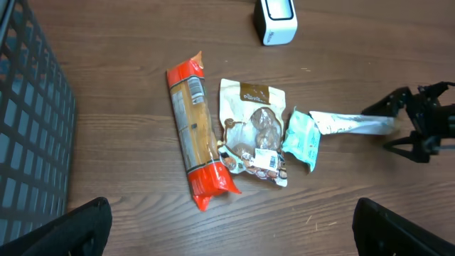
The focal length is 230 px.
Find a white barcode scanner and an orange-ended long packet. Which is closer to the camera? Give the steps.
White barcode scanner: at (274, 17), depth ≈ 56.0 cm
Orange-ended long packet: at (209, 176), depth ≈ 38.9 cm
Comparison: 38.9 < 56.0
Answer: orange-ended long packet
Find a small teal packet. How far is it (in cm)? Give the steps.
Position in the image: (301, 144)
Opposite edges: (285, 135), (318, 143)
Span in pixels = √((318 - 285)² + (143 - 135)²) = 34 px
Real span ≈ 7.4 cm
Depth = focal length × real span / span in pixels = 230 × 7.4 / 34 = 50.1 cm
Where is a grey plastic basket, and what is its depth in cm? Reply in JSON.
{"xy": [37, 96], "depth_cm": 26.8}
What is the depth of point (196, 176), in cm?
40.1
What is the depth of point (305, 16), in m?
0.69
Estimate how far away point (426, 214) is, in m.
0.50
